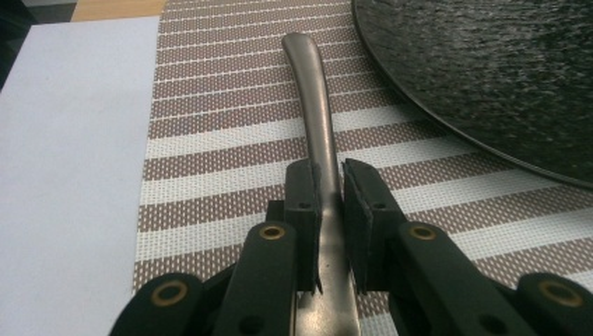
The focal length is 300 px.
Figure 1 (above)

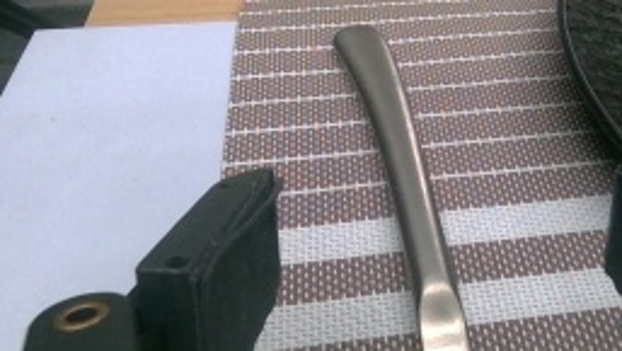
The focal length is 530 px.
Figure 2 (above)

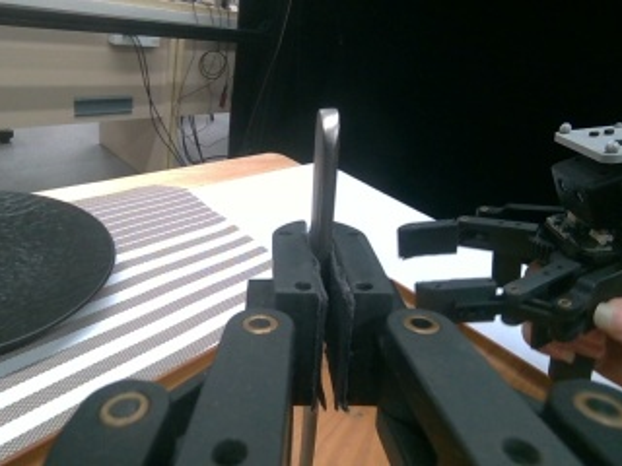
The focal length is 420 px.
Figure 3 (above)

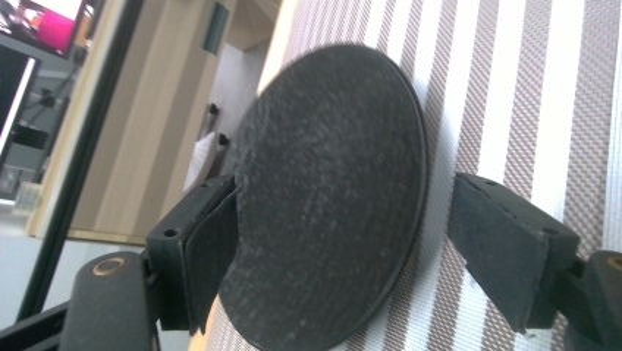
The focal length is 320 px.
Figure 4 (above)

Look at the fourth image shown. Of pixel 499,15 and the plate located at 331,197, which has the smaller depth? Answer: Pixel 499,15
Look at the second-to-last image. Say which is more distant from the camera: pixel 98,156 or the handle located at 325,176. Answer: Pixel 98,156
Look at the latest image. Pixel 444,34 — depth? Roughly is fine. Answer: 182 mm
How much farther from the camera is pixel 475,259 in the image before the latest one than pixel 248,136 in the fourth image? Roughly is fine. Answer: 244 mm
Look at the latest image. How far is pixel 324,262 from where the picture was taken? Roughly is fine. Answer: 192 mm
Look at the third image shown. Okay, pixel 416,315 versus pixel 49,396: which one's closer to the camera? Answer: Pixel 416,315
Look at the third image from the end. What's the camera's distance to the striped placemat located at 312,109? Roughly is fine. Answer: 174 mm
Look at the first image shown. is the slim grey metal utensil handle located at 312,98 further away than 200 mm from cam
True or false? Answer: False
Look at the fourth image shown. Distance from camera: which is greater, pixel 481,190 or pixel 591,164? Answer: Pixel 591,164
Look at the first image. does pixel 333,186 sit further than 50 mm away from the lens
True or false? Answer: True
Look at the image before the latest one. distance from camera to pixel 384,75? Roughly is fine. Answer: 1401 mm
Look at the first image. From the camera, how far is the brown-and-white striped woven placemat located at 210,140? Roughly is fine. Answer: 140 mm
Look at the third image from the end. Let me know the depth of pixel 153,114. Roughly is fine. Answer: 180 mm
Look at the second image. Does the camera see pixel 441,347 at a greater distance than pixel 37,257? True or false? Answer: False
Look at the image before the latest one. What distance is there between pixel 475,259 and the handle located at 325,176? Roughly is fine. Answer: 481 mm
